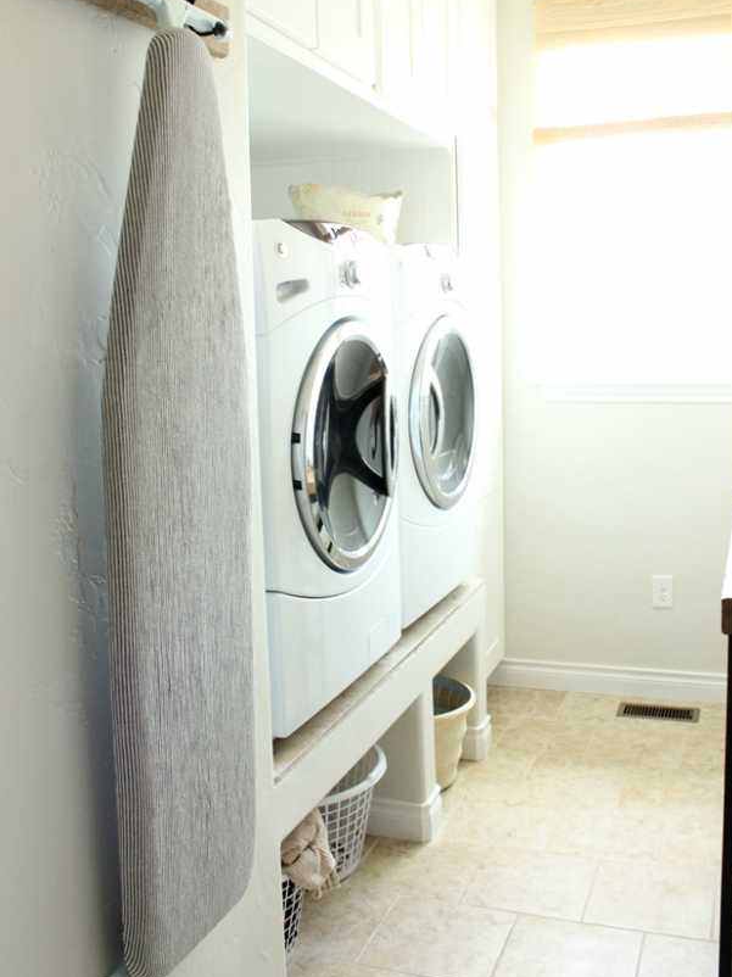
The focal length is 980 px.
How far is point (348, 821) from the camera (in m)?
2.21
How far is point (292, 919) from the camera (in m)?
1.97
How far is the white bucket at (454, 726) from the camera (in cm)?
264.8
